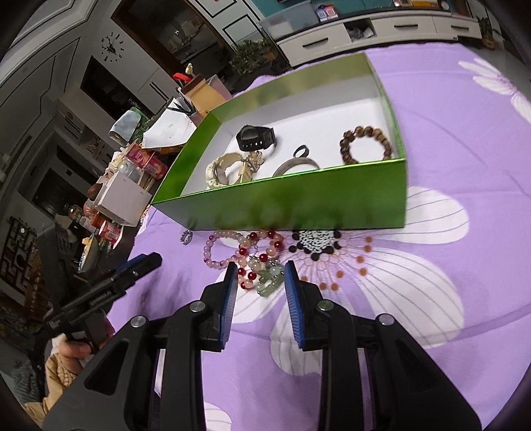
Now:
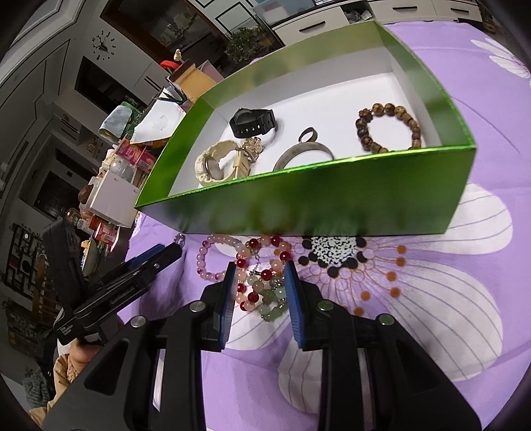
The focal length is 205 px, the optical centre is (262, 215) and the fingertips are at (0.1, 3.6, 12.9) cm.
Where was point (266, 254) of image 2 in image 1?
[263, 245]
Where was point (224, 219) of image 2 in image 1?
[229, 216]
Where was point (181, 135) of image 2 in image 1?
[192, 145]
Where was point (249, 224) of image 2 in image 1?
[250, 221]
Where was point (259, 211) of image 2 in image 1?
[259, 210]
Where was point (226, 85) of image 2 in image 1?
[233, 102]
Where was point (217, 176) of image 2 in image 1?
[224, 182]
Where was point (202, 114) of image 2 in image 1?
[211, 127]
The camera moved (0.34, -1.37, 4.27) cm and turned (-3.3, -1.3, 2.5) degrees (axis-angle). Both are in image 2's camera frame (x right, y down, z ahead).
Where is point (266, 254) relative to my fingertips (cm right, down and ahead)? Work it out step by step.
Match in image 1: (263, 245)
Lens distortion: small
With the camera's turn undone = (263, 245) rotated by (3.3, 1.3, -2.5) degrees = (269, 233)
Disparity in y = 233 - 254 = -21 px
Pixels from centre = 233 - 215 = 18 px
Depth = (focal length × move down - pixels from centre × move ahead) / disparity = (205 × (-1.37) - 18 × 4.27) / (-21) = (-280.85 - 76.86) / (-21) = -357.71 / (-21) = 17.0 cm
Right of the camera = (x - centre x) × depth / focal length = (266 - 262) × 17.0 / 205 = 0.3 cm
Down from the camera = (y - centre y) × depth / focal length = (254 - 215) × 17.0 / 205 = 3.2 cm
From the fingertips = (right, down, depth) - fingertips = (0.3, 3.2, 17.0) - (0.1, 3.6, 12.9) = (0.2, -0.4, 4.1) cm
If I closed now, would that point be between the fingertips? no
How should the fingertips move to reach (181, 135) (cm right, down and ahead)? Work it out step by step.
Match in image 1: (192, 145)
Lens distortion: too large to triangulate
Depth ≈ 25.3 cm
Right of the camera ≈ -11.3 cm
Down from the camera ≈ -11.2 cm
From the fingertips = (right, down, depth) - fingertips = (-11.3, -11.2, 25.3) - (0.1, 3.6, 12.9) = (-11.4, -14.8, 12.4) cm
If I closed now, would that point be between the fingertips? no
